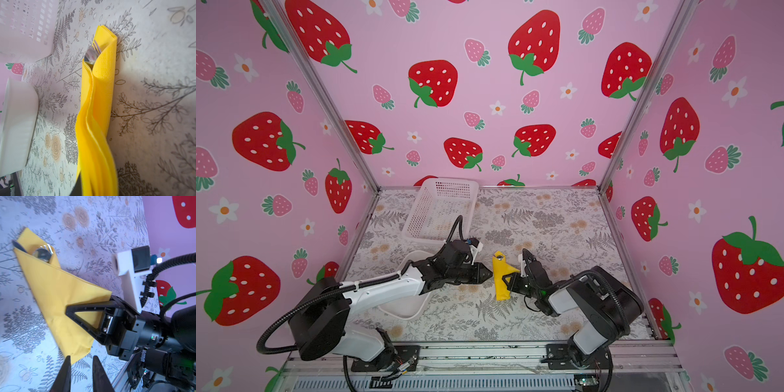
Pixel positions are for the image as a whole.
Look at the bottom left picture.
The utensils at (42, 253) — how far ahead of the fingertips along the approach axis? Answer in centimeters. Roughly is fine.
~12 cm
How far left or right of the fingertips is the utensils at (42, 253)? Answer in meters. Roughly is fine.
Left by 0.06 m
